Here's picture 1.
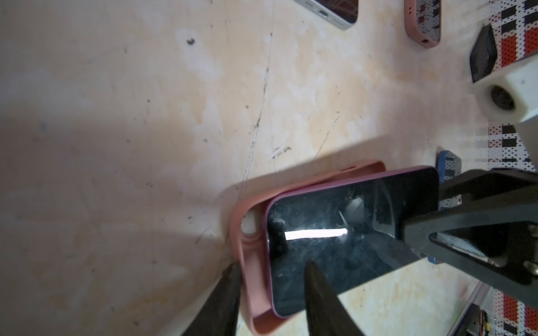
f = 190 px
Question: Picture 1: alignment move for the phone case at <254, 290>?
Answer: left by 0.4 in and down by 0.8 in

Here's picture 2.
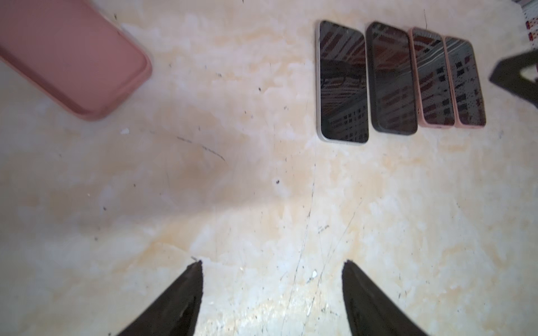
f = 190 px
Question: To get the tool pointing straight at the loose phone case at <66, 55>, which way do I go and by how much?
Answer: left by 6.6 in and up by 3.7 in

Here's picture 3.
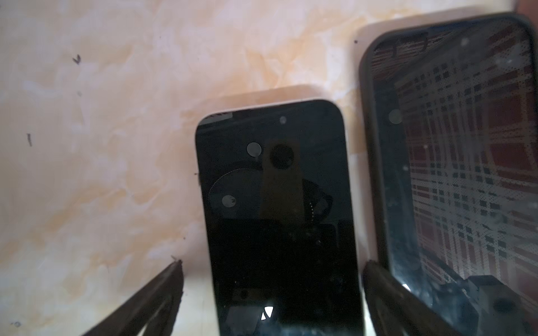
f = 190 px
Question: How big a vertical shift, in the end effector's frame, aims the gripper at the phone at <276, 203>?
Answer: up by 1.3 in

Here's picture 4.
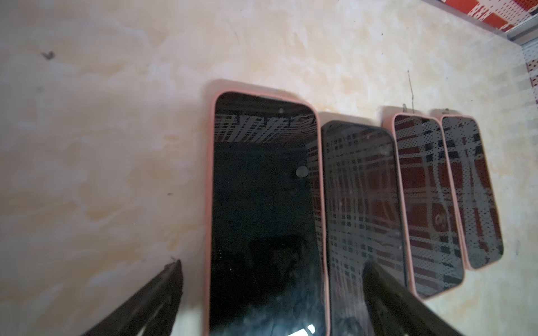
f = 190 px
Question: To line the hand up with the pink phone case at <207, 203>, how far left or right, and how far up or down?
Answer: left by 1.4 in and up by 0.9 in

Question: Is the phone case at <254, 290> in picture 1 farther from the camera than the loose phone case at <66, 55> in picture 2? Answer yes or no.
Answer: no

